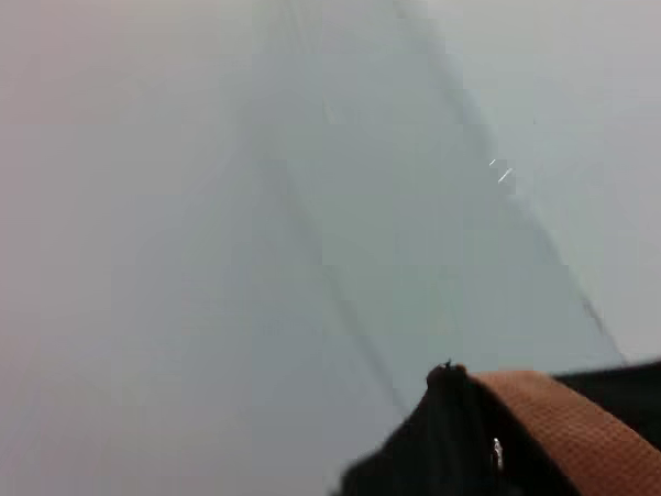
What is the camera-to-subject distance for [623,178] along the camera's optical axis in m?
0.813

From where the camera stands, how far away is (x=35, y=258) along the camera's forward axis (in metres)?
0.431

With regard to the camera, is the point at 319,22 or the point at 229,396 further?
the point at 319,22

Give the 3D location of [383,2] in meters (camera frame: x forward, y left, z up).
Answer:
(0.832, -0.065, 0.302)

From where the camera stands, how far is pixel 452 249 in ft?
2.395

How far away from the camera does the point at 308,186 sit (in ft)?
2.017

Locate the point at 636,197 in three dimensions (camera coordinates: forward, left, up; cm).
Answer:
(80.8, -36.0, 6.0)

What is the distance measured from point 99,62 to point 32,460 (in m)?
0.291

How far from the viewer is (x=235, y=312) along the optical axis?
50.7 centimetres

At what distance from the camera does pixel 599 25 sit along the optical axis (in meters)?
0.801

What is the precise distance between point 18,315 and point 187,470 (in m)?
0.147

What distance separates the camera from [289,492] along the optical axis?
479 mm

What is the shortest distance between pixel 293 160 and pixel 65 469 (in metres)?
0.326

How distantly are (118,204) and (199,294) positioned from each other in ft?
0.286

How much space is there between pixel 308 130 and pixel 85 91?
21.9 centimetres

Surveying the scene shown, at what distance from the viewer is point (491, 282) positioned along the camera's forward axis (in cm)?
75.1

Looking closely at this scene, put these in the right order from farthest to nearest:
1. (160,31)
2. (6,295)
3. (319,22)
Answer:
(319,22)
(160,31)
(6,295)

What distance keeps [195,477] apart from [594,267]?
59.6 cm

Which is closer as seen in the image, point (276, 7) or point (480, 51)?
point (276, 7)

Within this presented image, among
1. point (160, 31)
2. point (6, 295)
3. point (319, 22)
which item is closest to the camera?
point (6, 295)

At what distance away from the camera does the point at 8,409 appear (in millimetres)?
394

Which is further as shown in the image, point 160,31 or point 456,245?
point 456,245

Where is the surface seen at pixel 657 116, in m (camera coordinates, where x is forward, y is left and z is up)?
(0.781, -0.372, 0.151)
